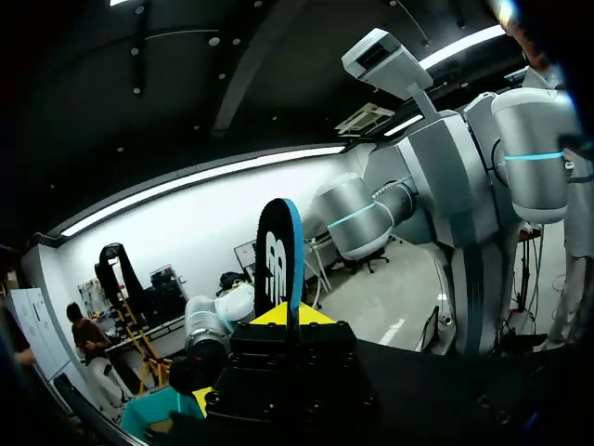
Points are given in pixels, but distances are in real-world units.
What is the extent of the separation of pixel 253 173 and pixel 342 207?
3411 mm

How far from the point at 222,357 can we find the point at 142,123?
3012 millimetres

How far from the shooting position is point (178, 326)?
234.6 cm

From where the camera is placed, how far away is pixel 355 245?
389 mm

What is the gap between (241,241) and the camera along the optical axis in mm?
3168

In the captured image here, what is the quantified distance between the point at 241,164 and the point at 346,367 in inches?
133.52

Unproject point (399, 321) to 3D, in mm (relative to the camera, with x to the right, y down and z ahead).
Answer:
(1042, 944, 1607)

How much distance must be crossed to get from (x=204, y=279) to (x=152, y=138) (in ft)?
7.86

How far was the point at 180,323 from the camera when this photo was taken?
93.57 inches

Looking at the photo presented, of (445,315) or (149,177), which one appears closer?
(445,315)

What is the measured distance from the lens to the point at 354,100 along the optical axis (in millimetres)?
3193

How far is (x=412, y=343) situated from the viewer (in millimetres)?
1244

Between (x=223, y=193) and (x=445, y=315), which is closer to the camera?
(x=445, y=315)

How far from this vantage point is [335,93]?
2972 millimetres

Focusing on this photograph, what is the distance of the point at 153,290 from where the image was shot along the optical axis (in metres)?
1.96

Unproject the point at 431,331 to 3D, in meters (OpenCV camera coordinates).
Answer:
(0.725, 0.554, 0.756)

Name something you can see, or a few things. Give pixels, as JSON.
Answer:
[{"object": "blue insole", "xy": [277, 261]}]

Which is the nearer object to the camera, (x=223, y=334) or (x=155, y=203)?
(x=223, y=334)
